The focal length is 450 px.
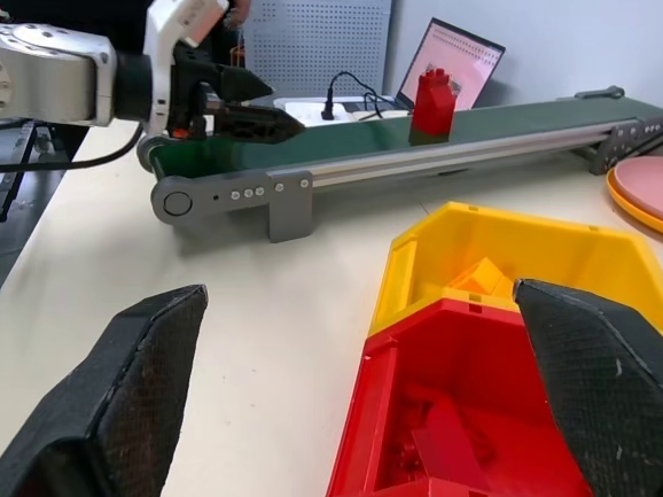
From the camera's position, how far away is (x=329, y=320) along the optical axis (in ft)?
1.151

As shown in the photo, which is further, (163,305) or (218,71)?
(218,71)

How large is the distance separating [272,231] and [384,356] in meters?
0.196

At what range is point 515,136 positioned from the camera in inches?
21.24

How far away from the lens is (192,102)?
0.339 m

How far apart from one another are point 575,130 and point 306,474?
541 millimetres

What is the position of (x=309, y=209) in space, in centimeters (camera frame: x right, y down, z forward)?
(-2.1, -3.6, 42.7)

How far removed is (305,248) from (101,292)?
0.178m

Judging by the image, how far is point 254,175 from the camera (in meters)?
0.387

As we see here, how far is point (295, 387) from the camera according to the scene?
0.971 ft

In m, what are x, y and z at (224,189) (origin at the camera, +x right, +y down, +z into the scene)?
(-0.089, -0.049, 0.375)

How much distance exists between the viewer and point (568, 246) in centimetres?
35.6

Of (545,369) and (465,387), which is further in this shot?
(465,387)

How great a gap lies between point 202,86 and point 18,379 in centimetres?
23.8

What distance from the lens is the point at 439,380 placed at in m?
0.279

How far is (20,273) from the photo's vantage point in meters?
0.366
